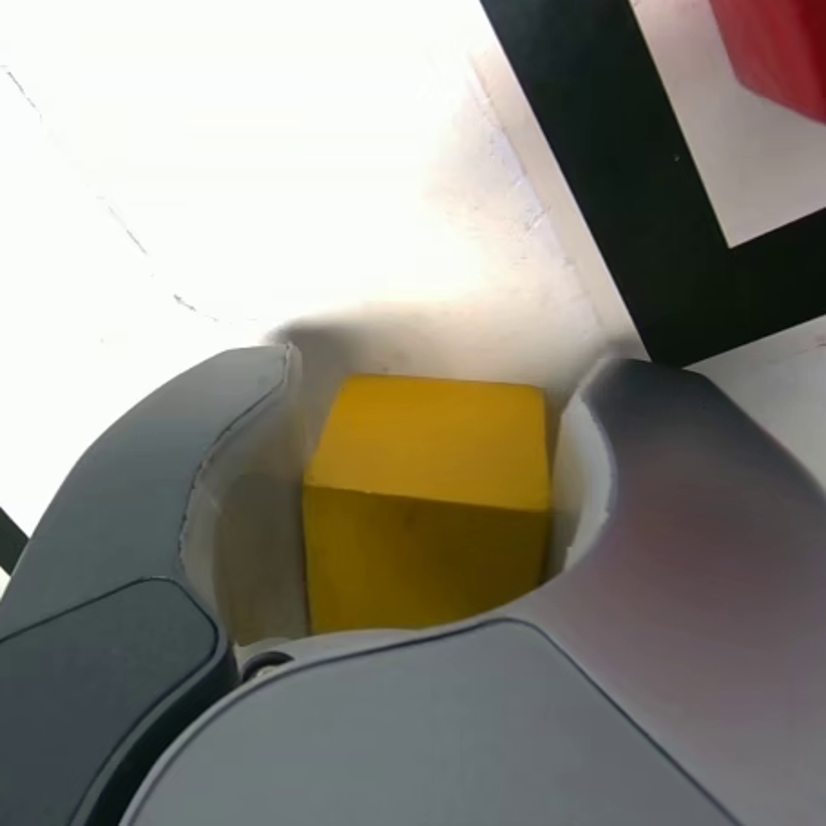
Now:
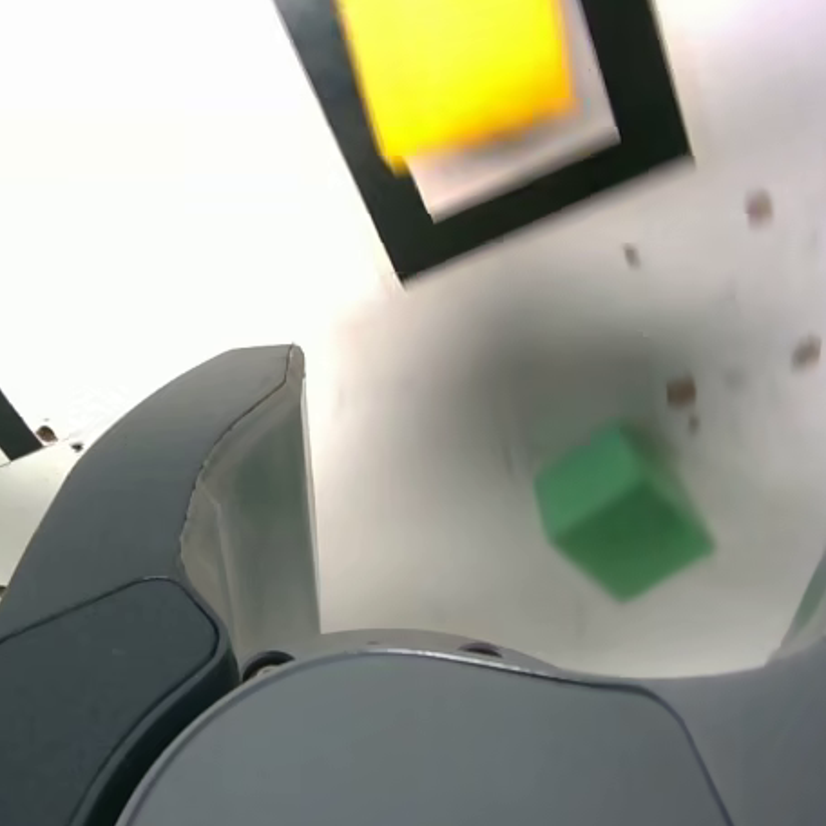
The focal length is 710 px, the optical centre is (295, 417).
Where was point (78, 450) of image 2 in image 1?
hidden
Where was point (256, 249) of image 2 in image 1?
[380, 318]
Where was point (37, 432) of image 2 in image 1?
hidden
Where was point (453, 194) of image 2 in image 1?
[783, 197]
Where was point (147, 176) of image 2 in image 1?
[185, 207]
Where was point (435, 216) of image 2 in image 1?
[737, 242]
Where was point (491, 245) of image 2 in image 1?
out of view
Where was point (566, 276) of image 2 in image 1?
out of view
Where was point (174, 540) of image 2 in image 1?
on the gripper
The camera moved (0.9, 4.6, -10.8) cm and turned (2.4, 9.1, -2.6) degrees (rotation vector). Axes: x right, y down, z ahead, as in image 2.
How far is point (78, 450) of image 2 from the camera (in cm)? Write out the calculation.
Match in image 1: hidden, so can't triangulate
Depth by eye ≈ 30.6 cm
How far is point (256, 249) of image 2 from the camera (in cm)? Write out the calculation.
Match in image 1: (380, 318)
Lens distortion: small
Corrected for the turn = (380, 318) rotated by (-2.4, -9.1, 2.6) degrees = (270, 350)
Disparity in y = 350 - 249 = 101 px
Pixels from centre = 350 - 417 = -67 px
Depth = (focal length * move down - pixels from centre * move ahead) / disparity = (710 * 4.6 - (-67) * (-10.8)) / 101 = (3266 - 723.6) / 101 = 2542.4 / 101 = 25.2 cm
